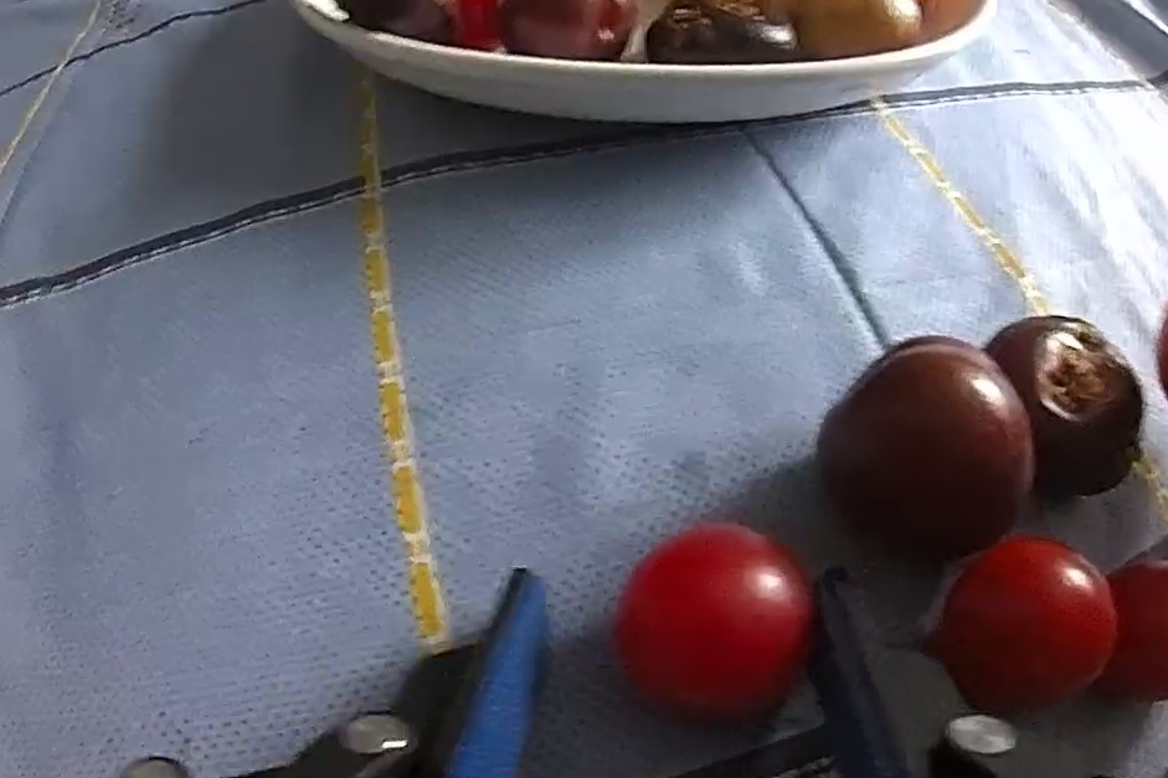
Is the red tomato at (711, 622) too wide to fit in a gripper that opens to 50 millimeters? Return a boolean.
false
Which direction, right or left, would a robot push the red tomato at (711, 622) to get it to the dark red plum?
right
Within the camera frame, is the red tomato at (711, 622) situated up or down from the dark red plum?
down
